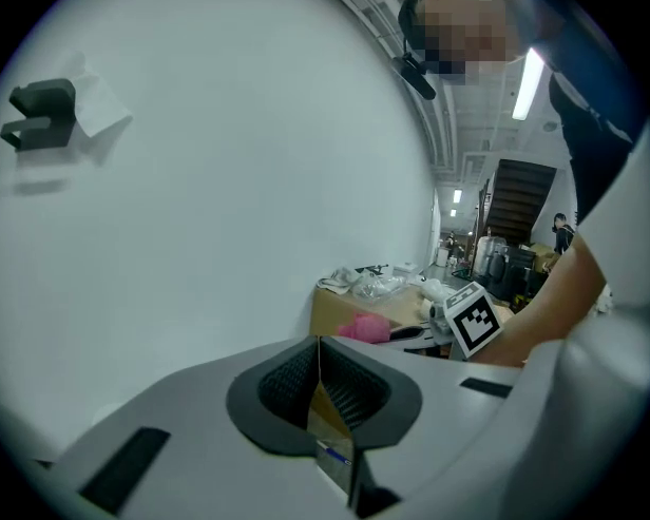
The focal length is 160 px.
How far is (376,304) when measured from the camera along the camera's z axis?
1.679ft

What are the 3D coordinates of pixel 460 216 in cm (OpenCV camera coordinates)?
(384.8, -121.2, 365.1)

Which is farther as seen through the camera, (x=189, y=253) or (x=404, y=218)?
(x=404, y=218)

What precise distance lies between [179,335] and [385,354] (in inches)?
17.31

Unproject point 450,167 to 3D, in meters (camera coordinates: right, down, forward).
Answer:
(2.538, -1.865, 2.462)

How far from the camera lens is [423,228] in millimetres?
2264

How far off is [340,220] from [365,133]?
52.1 cm

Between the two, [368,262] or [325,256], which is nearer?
[325,256]

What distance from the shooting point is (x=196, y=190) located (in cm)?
26.4

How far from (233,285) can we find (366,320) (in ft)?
1.07

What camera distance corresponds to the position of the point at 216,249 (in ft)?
1.06

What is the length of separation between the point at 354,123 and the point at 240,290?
83.8cm

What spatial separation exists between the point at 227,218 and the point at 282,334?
1.375ft

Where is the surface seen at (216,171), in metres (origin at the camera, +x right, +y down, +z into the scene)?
(-0.241, -0.198, 0.285)

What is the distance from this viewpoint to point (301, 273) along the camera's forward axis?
54.1cm

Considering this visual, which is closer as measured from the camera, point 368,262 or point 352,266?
point 352,266

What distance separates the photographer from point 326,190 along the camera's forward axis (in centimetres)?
55.8

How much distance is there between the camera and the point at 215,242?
319mm

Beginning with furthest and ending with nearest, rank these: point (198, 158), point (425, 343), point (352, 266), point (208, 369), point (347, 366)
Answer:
point (352, 266)
point (198, 158)
point (425, 343)
point (347, 366)
point (208, 369)

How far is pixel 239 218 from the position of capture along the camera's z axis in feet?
1.15

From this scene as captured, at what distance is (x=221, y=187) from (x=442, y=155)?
3453mm

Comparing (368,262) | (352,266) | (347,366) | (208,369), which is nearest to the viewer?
(208,369)

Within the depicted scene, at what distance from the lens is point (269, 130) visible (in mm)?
347
